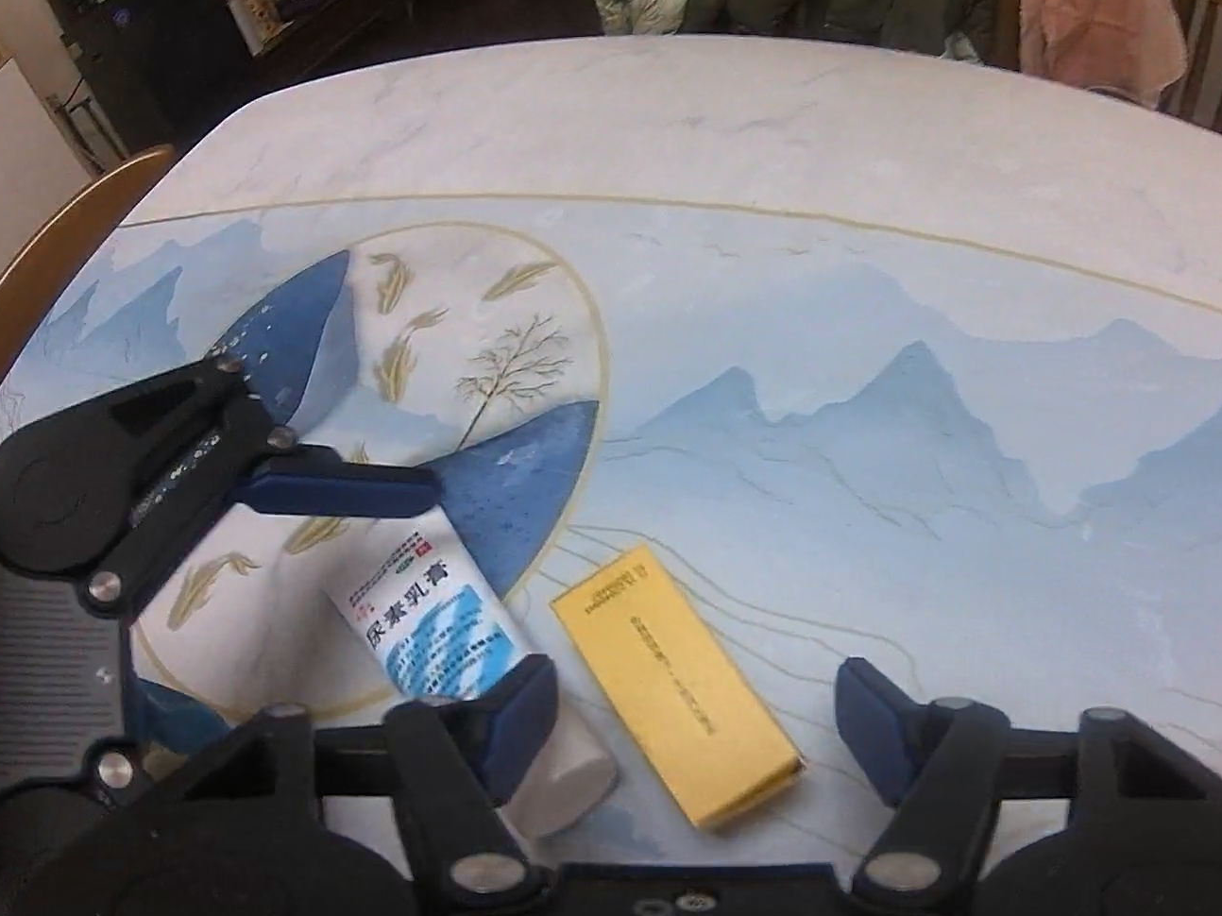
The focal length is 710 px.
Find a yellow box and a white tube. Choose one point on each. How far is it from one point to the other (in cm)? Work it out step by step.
Yellow box: at (681, 694), depth ~ 16.3 cm
White tube: at (440, 619), depth ~ 18.8 cm
Offset across the image ~ 7.0 cm
Depth offset = 18.8 - 16.3 = 2.5 cm
Straight-line distance = sqrt(offset across the image**2 + depth offset**2) = sqrt(7.0**2 + 2.5**2) = 7.4 cm
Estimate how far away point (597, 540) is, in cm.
22.1
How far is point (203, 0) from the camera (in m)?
1.324
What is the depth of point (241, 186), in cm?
38.8
